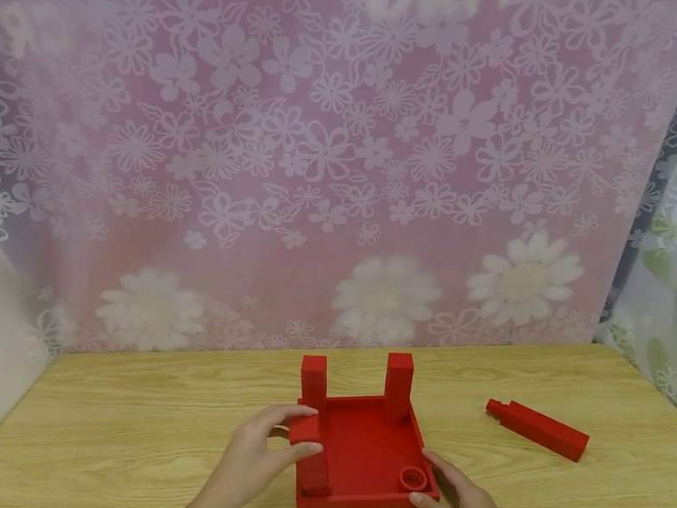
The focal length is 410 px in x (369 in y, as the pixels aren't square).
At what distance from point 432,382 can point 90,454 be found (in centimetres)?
50.4

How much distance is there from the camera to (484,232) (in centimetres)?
63.3

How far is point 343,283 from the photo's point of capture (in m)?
0.665

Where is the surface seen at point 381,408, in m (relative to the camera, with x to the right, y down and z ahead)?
(0.059, 0.237, 0.559)

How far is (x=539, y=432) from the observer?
21.63 inches

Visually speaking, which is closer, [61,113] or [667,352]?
[61,113]

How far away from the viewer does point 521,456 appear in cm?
53.1

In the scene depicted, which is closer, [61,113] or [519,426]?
[61,113]

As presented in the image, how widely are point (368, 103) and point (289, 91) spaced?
0.330 ft

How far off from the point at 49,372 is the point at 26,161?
15.00 inches

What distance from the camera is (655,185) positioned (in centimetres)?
64.6

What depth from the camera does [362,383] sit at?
26.12 inches

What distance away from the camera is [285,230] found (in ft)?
1.984

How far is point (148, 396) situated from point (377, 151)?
0.530 meters

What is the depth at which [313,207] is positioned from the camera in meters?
0.587

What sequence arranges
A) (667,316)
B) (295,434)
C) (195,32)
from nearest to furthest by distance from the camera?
(295,434) → (195,32) → (667,316)

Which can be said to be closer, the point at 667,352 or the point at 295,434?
the point at 295,434

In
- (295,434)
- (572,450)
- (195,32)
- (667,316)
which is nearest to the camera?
(295,434)

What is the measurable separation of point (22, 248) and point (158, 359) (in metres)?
0.284

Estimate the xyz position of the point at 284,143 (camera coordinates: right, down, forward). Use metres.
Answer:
(-0.072, -0.162, 0.552)

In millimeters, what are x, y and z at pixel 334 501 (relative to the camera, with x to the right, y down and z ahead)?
(-4, 314, 452)

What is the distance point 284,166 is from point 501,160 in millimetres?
298

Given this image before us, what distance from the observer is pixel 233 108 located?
53.4 centimetres
